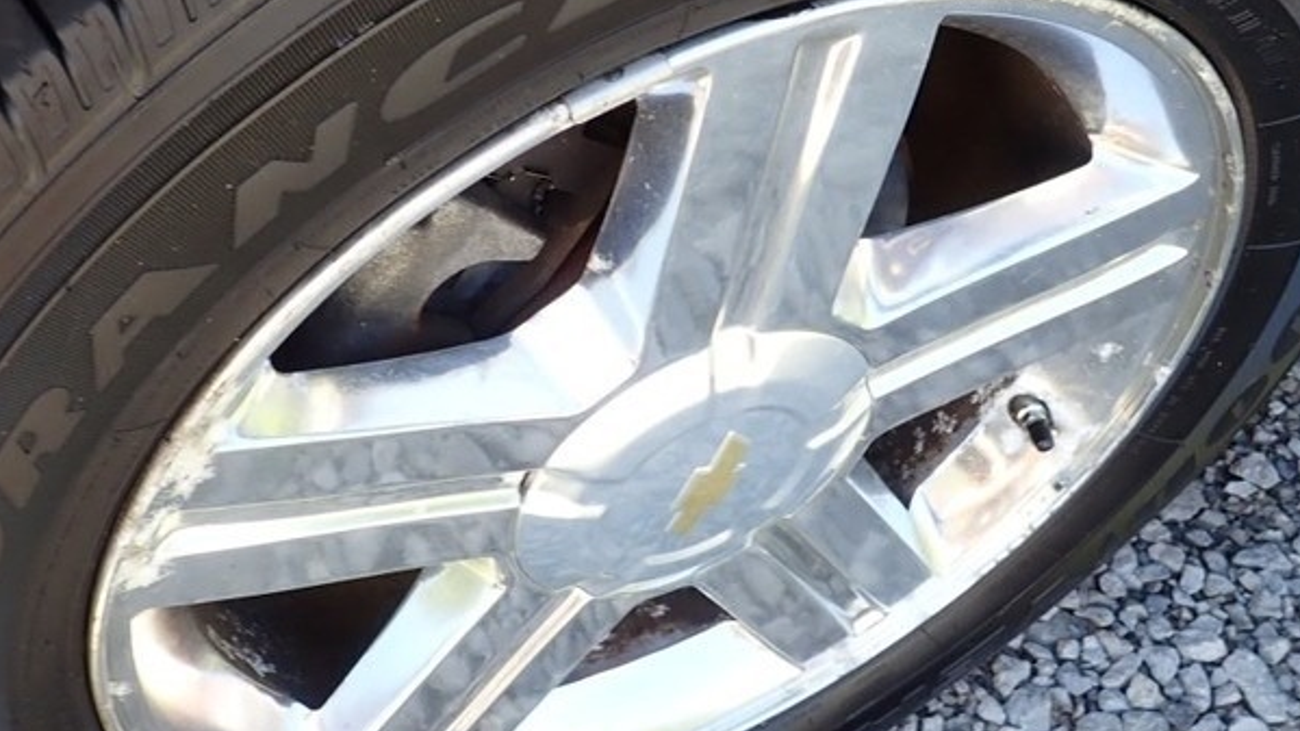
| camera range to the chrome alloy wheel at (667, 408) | 38 in |
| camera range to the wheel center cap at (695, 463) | 40 in |
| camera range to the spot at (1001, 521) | 45 in |
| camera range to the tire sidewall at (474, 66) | 33 in |
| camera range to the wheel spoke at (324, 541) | 38 in |
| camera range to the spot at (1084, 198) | 41 in |
